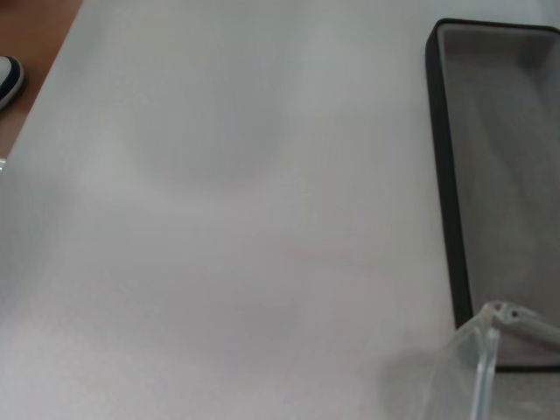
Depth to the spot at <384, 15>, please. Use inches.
~10.6 in

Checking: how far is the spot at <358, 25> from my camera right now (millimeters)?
~266 mm

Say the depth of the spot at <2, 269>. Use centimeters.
~20.8 cm

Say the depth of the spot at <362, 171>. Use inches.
~9.6 in

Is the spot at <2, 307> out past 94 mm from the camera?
yes

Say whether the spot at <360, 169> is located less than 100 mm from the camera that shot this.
no

